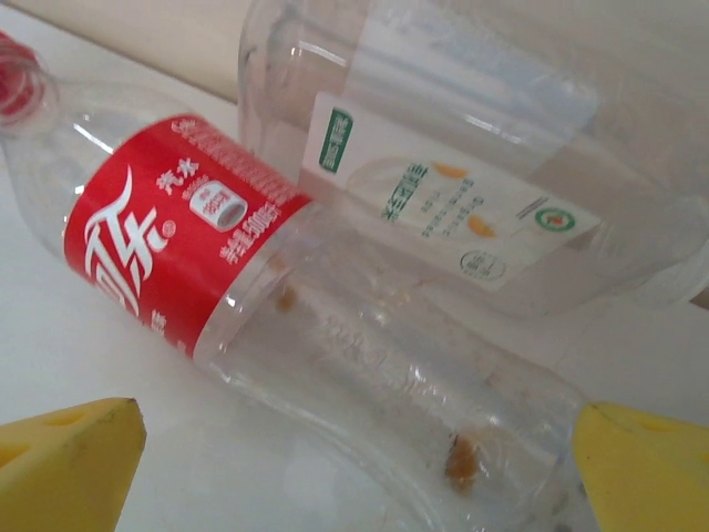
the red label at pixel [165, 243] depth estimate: 0.108 metres
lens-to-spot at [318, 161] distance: 0.141 metres
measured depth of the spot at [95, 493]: 0.080 metres
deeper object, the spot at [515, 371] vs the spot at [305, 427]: the spot at [515, 371]
